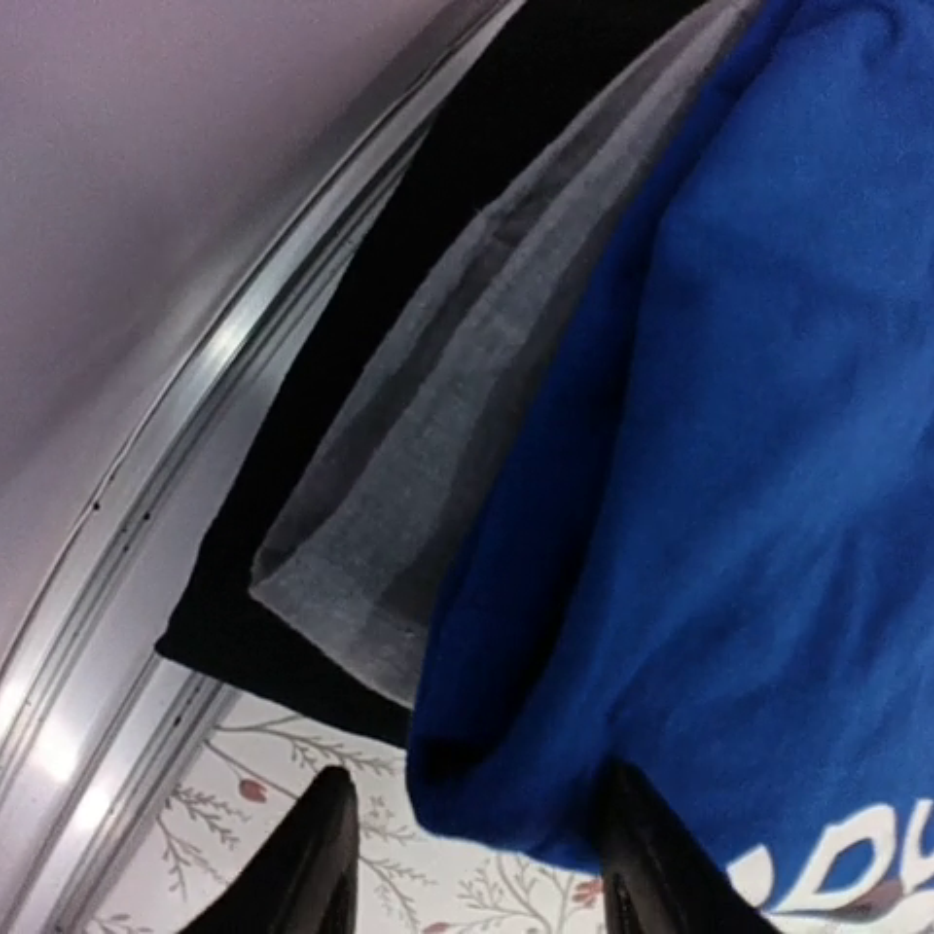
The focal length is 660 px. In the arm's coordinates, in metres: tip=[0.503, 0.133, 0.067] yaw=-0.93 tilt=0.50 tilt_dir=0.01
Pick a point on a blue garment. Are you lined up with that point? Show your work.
Blue garment: pixel (794, 485)
Spot straight below the gripper: (479, 794)
Offset right in the picture: about 0.050 m
Offset up in the picture: about 0.047 m
Picture right, in the arm's axes = (cos(yaw), sin(yaw)) = (cos(-0.93), sin(-0.93)) = (0.598, -0.802)
Picture up, in the arm's axes = (-sin(yaw), cos(yaw)) = (0.802, 0.598)
Move = offset right * picture right + offset up * picture up = 0.050 * (0.598, -0.802) + 0.047 * (0.802, 0.598) = (0.068, -0.012) m
Target = tip + move = (0.503, 0.133) + (0.068, -0.012) = (0.571, 0.121) m
Length of the move = sqrt(0.068^2 + (-0.012)^2) = 0.069 m
Lined up (within 0.02 m)? 0.069 >= 0.02, so no
